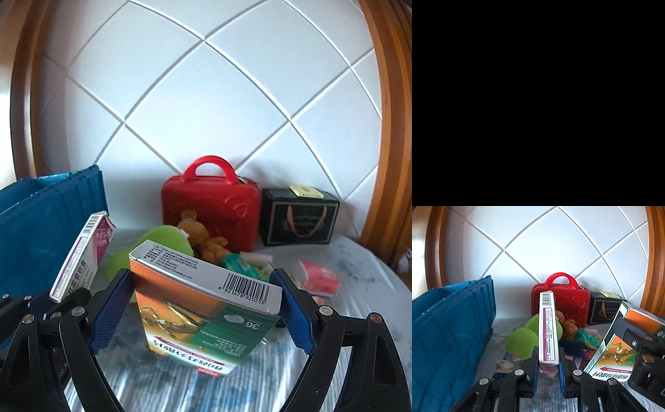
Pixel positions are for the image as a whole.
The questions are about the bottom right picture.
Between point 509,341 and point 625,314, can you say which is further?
point 509,341

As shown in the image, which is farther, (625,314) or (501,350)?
(501,350)

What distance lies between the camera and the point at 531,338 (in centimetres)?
34.8

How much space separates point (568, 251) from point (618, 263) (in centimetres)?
37.4

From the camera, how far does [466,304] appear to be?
0.28 metres

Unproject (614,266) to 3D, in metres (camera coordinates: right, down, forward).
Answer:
(0.512, -0.311, 0.631)

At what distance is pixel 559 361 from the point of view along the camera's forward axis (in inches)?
3.64

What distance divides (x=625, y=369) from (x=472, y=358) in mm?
362

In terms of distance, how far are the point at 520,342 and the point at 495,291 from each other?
0.47 m

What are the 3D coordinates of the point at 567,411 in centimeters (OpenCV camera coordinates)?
(8.1, 29.8, 23.2)

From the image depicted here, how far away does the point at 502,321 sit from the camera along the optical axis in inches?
28.51

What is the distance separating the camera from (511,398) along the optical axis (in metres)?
0.05

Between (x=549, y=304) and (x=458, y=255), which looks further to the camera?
(x=458, y=255)

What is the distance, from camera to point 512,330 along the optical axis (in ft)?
2.08

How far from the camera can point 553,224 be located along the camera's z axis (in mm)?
540

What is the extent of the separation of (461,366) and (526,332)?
22.0 centimetres

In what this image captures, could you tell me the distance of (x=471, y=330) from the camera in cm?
29.3
